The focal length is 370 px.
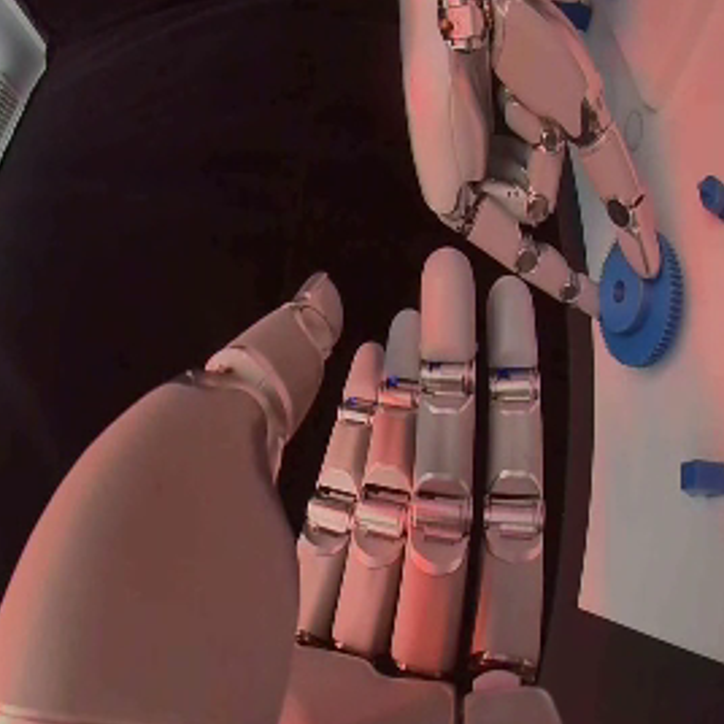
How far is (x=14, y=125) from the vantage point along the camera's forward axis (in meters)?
0.976

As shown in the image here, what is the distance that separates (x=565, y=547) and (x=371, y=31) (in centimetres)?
84.4

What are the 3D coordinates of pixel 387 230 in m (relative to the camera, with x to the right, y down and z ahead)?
(0.042, -0.156, 0.550)

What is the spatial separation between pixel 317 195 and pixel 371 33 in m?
0.402

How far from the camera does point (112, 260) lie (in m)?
0.632

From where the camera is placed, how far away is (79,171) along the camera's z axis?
2.497ft

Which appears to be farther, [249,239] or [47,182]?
[47,182]

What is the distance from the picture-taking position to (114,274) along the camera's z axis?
2.032 feet

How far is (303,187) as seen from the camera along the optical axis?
599 mm

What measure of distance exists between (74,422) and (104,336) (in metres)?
0.147

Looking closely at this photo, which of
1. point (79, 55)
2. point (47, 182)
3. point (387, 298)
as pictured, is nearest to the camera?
point (387, 298)

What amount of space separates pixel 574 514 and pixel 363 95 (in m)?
0.646

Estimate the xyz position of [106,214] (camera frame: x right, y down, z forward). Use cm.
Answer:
(-55.5, -29.4, 67.9)

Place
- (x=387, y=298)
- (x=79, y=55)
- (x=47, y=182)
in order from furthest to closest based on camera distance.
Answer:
(x=79, y=55) → (x=47, y=182) → (x=387, y=298)

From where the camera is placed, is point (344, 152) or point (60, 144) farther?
point (60, 144)

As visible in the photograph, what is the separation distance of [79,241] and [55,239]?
0.397 feet

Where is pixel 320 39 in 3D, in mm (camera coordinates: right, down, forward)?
(-58, -591, 737)

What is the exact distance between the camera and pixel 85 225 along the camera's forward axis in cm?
68.5

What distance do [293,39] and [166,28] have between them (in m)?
0.539

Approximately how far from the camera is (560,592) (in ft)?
0.828

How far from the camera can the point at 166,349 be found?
0.545 m

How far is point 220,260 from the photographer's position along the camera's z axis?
0.580 metres
